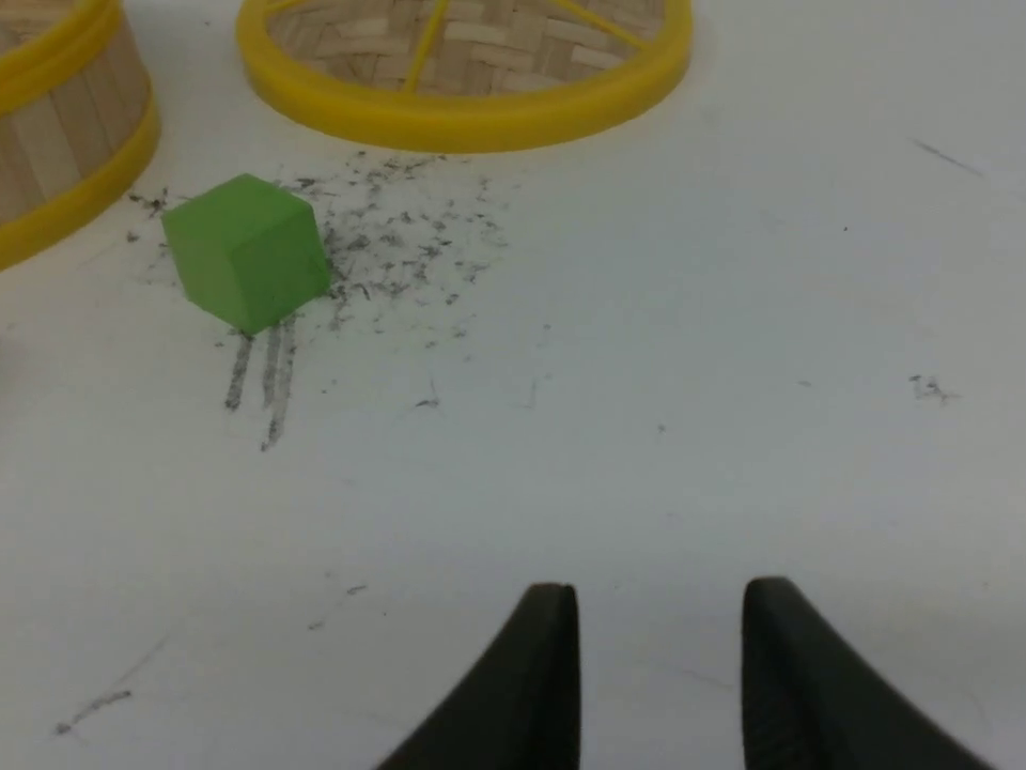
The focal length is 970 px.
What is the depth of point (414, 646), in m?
0.235
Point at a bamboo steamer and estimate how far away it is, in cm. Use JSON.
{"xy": [34, 108], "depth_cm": 32.9}
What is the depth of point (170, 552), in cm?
25.3
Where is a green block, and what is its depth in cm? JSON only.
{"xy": [243, 236], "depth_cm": 30.0}
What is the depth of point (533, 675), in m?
0.091
